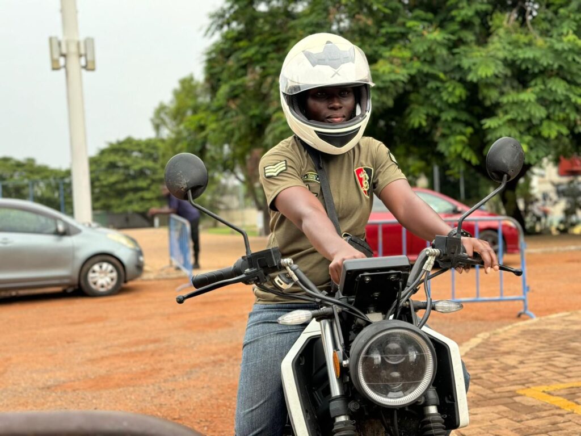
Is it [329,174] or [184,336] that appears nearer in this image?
[329,174]

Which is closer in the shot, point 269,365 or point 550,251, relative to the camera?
point 269,365

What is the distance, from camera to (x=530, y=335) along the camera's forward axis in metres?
7.10

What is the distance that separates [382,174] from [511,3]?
17.8 meters

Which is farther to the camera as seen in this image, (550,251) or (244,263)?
(550,251)

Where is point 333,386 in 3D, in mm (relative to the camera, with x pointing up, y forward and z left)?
(-484, 2068, -125)

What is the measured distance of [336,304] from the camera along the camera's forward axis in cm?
208

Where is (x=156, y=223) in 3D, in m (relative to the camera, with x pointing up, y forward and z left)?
(-0.45, 54.12, 10.10)

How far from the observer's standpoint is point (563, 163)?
27734 millimetres

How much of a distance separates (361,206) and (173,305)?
322 inches

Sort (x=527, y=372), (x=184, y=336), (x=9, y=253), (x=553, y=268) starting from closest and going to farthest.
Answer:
1. (x=527, y=372)
2. (x=184, y=336)
3. (x=9, y=253)
4. (x=553, y=268)

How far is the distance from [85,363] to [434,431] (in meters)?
5.40

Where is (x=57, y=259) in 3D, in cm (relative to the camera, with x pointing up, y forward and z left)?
(-67, 1154, 374)

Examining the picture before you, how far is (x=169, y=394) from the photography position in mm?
5602

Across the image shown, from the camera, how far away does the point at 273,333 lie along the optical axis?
8.61 feet

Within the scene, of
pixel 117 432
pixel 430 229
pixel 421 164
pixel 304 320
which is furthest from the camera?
pixel 421 164

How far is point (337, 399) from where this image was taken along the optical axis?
6.73 feet

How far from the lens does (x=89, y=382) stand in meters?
6.09

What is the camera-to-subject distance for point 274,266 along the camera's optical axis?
224 centimetres

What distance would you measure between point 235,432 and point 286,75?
1292mm

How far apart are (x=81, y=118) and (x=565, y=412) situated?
40.5ft

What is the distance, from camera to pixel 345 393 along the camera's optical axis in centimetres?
208

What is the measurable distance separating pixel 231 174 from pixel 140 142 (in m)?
37.0
